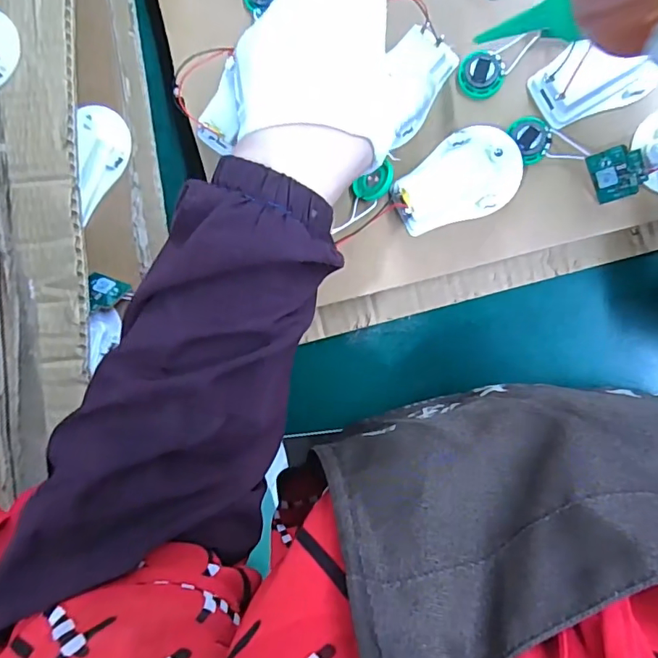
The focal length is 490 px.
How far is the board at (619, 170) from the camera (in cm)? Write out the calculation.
Edge pixels: (591, 181), (644, 164)
Actual size ≈ 3.3 cm
Size in the image = √((644 − 591)² + (181 − 164)²) = 56 px
Distance = focal length × actual size ÷ size in the image = 490 × 3.3 ÷ 56 = 28.9 cm
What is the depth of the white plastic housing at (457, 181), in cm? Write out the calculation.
Edge pixels: (398, 207), (520, 152)
Actual size ≈ 8.2 cm
Size in the image = √((520 − 398)² + (207 − 152)²) = 134 px
Distance = focal length × actual size ÷ size in the image = 490 × 8.2 ÷ 134 = 30.0 cm
